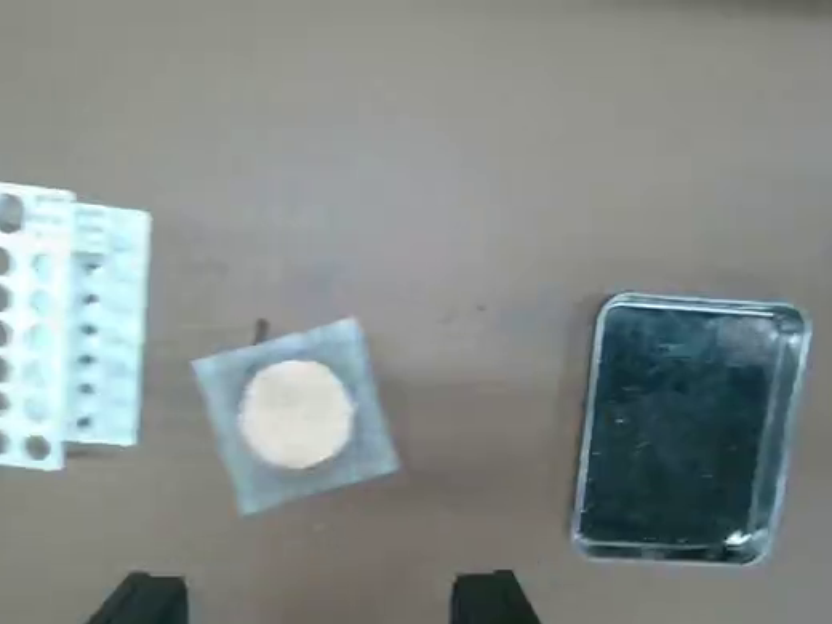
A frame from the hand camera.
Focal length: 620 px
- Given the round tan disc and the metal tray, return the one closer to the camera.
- the round tan disc
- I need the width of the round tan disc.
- 3.3 inches
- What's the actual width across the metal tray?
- 8.0 inches
